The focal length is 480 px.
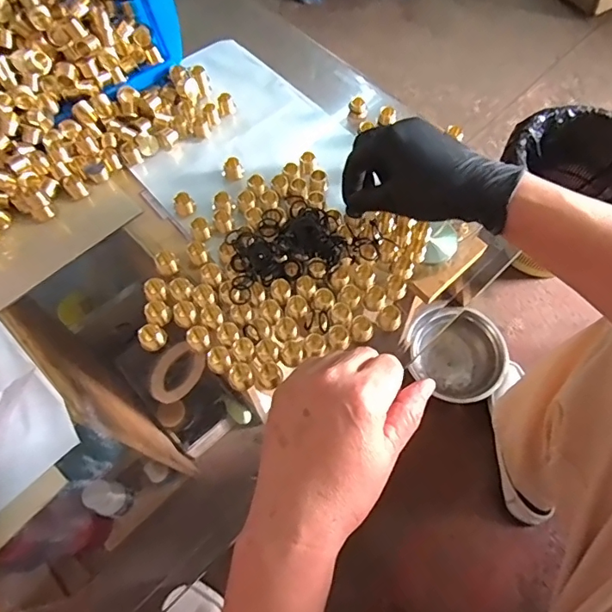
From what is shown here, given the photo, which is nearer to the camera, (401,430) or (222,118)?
(401,430)

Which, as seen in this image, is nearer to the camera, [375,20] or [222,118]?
[222,118]

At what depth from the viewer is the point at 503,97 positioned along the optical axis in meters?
1.219

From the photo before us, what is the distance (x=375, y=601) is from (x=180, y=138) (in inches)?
28.52

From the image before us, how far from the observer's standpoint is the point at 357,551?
786 millimetres

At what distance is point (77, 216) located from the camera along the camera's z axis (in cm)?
49.5

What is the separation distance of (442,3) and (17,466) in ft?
5.051

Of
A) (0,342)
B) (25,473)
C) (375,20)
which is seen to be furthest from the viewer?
(375,20)

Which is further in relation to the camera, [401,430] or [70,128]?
[70,128]

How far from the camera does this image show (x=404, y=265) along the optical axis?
43.3 centimetres

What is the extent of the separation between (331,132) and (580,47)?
1.175 metres

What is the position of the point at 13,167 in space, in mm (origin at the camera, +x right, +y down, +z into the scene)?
(-274, -130, 454)

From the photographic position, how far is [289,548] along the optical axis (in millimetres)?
263

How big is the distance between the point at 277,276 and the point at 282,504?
202 millimetres

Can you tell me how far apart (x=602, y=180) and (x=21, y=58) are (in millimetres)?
971

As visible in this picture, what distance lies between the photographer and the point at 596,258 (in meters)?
0.344

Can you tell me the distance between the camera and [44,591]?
2.290ft

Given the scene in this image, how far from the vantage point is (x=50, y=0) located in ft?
1.519

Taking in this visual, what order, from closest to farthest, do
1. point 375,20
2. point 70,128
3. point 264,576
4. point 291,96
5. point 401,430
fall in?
point 264,576 → point 401,430 → point 70,128 → point 291,96 → point 375,20

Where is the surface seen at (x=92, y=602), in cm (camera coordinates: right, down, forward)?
(-31.9, 44.3, 74.1)

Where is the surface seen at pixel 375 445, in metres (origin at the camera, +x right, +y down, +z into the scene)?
(0.041, 0.081, 0.280)

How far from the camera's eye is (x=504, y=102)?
1.215m

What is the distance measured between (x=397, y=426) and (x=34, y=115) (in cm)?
44.9
